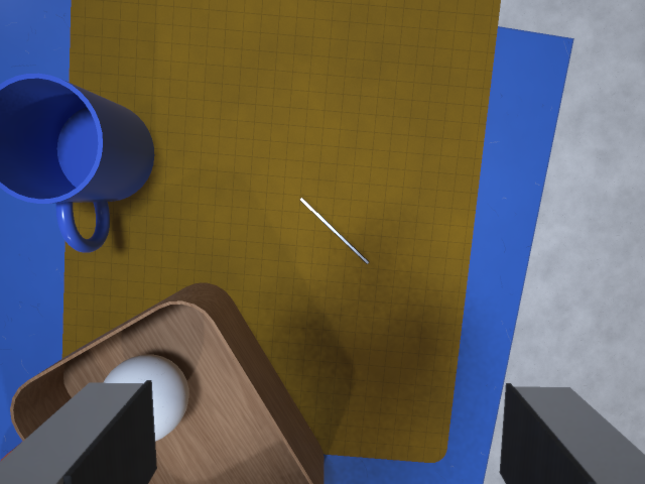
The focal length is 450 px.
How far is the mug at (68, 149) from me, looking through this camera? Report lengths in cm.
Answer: 37 cm
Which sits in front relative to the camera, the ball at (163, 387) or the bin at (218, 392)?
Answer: the ball
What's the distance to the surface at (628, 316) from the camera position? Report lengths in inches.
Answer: 41 in
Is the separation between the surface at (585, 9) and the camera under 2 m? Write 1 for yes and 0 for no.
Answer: 1
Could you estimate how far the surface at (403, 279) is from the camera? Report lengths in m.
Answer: 0.38 m
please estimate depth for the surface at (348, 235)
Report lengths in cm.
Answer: 38 cm
